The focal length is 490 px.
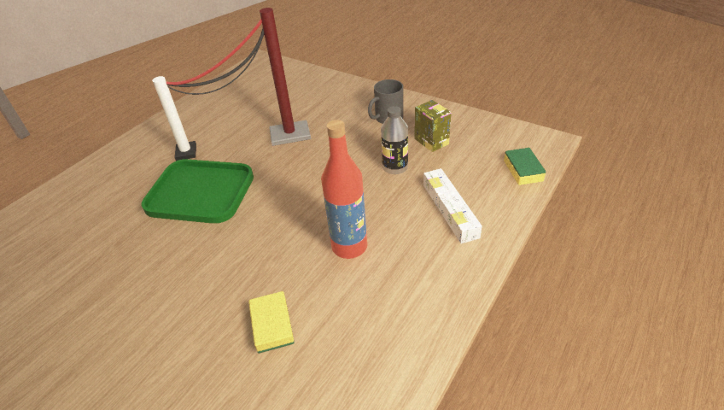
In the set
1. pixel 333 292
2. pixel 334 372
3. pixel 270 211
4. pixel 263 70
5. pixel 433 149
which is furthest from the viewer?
pixel 263 70

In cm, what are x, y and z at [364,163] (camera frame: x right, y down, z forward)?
(0.7, -10.3, 123.6)

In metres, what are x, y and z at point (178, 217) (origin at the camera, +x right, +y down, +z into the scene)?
(-0.414, 0.028, 1.120)

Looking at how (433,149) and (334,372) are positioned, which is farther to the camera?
(433,149)

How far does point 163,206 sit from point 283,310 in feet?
1.50

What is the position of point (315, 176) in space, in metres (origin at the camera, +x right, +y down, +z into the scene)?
(-0.114, -0.070, 1.211)

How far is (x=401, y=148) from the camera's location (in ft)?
3.77

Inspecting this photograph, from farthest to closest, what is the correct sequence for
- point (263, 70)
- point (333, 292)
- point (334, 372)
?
point (263, 70) → point (333, 292) → point (334, 372)

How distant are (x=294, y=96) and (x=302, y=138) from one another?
0.765 ft

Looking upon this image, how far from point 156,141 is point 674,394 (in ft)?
5.73

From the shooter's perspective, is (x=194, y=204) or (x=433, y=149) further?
(x=433, y=149)

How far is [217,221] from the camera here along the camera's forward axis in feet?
3.63

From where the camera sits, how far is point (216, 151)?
1311 millimetres

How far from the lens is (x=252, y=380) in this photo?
0.83 m

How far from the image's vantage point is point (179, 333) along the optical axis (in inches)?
35.71

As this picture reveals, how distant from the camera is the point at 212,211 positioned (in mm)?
1138

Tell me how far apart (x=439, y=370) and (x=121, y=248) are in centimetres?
72.0

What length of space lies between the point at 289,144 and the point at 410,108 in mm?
361

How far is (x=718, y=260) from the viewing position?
6.328ft

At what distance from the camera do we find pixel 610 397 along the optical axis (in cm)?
156.7

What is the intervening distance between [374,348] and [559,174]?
2.044ft

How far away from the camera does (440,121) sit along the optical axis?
120.4 centimetres
